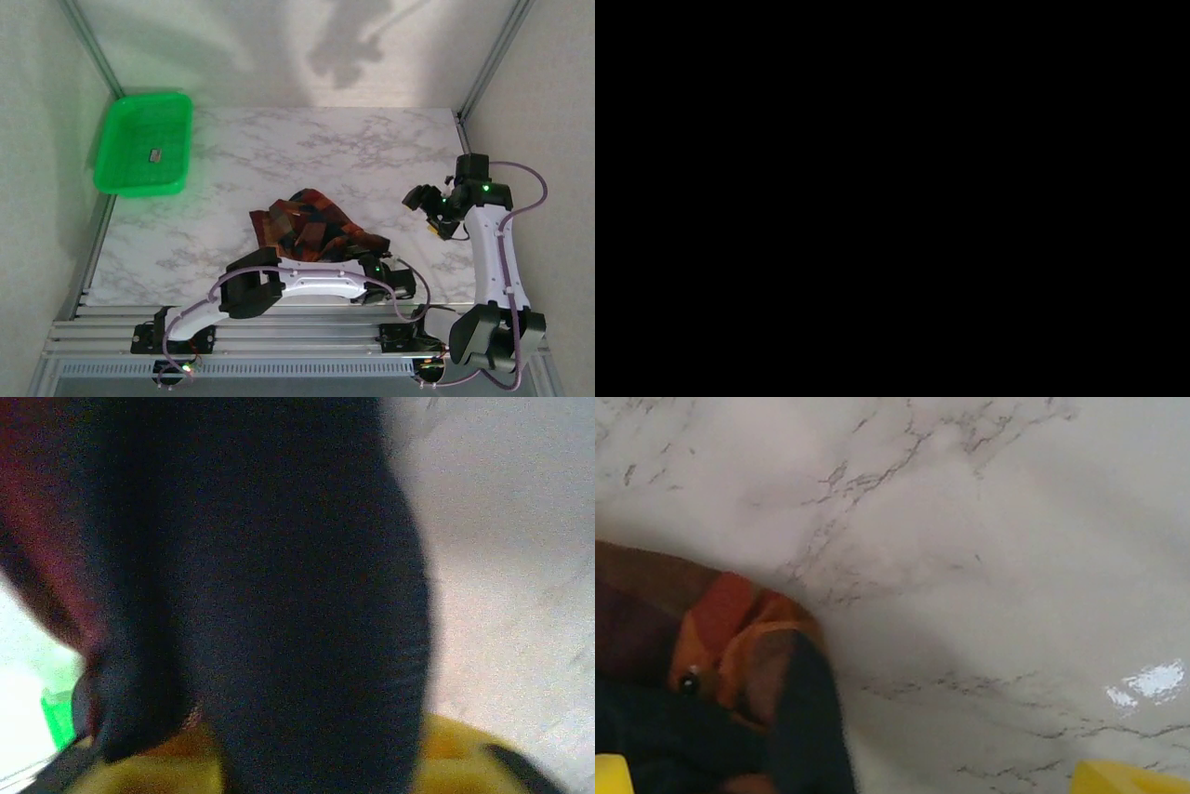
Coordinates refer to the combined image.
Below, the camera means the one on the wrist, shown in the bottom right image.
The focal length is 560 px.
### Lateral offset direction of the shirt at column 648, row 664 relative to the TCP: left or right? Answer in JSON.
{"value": "left"}

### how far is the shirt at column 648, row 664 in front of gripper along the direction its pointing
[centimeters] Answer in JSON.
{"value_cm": 16.3}

